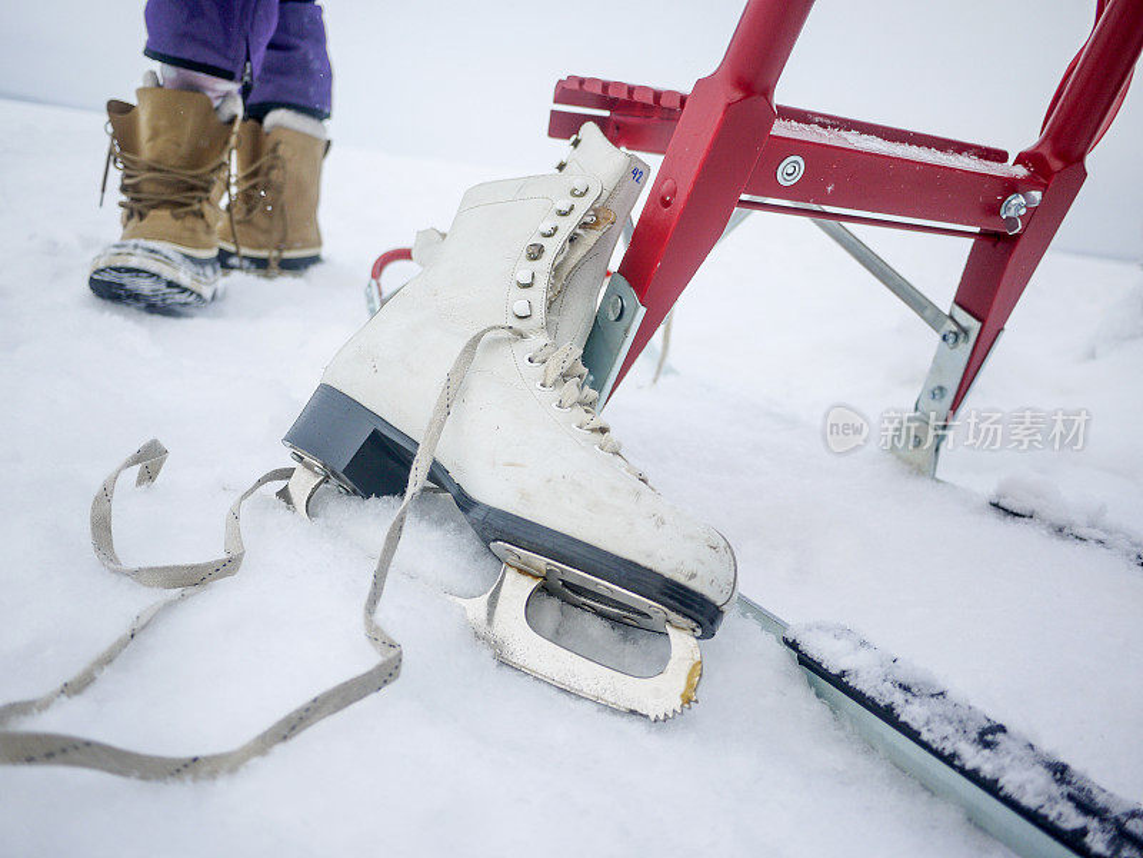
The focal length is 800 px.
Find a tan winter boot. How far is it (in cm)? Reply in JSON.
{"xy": [166, 200], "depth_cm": 81.0}
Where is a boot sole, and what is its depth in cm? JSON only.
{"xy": [390, 462], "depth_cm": 50.3}
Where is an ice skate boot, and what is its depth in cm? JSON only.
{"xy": [525, 429], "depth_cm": 45.1}
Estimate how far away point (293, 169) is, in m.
1.060
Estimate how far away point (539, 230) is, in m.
0.519
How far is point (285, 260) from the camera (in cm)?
111.0
